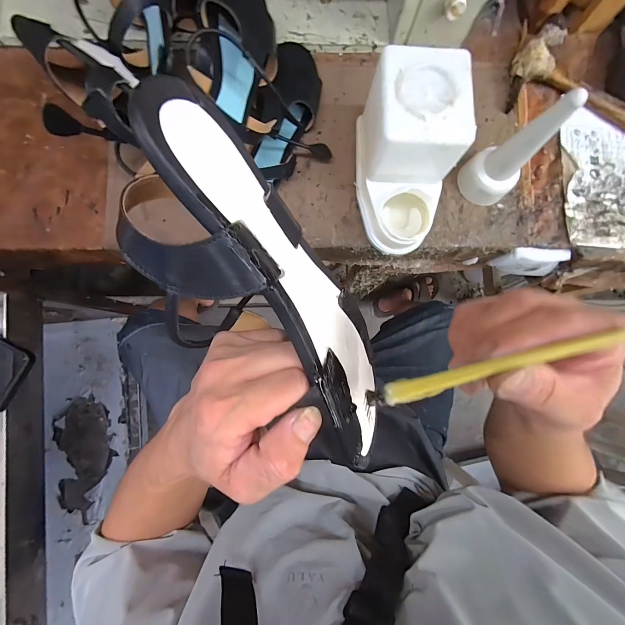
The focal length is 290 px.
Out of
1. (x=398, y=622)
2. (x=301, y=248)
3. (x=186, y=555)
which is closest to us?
(x=301, y=248)

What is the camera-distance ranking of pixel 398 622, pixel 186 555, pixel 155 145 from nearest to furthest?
pixel 155 145, pixel 398 622, pixel 186 555

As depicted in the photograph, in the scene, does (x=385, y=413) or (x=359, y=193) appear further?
(x=385, y=413)

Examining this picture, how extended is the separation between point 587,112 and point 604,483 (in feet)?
1.645

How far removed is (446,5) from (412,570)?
617mm

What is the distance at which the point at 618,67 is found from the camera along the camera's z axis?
431mm

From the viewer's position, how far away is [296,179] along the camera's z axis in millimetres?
408

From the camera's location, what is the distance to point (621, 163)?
430 mm

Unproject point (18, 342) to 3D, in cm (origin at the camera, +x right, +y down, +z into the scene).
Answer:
(-35.9, 3.6, 35.2)

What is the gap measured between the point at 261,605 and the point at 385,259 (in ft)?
1.370

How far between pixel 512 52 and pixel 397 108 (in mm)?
316

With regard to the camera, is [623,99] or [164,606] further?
[623,99]

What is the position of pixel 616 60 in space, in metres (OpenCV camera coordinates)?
(0.457, -0.379, 0.433)

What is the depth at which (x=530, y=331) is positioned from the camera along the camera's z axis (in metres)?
0.129

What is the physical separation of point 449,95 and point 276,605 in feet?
1.580

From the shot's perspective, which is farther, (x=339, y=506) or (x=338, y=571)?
(x=339, y=506)

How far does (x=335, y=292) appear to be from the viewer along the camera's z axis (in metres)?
0.182

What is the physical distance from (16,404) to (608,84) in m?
0.940

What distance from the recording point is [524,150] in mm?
336

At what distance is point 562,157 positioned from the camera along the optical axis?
1.416 ft

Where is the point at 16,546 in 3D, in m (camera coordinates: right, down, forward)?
(-0.339, 0.268, 0.330)

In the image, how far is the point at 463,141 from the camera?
0.306 meters

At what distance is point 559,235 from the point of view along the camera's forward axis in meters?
0.414
